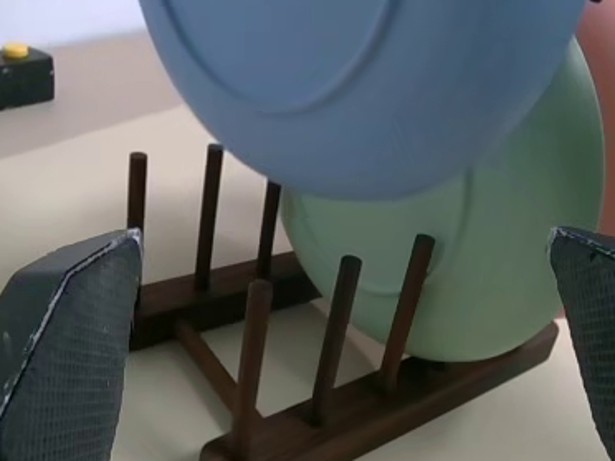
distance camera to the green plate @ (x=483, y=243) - 0.264 m
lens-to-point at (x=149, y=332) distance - 0.320 m
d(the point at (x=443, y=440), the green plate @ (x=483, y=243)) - 0.099 m
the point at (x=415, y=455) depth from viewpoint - 0.293 m
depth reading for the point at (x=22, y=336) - 0.066 m
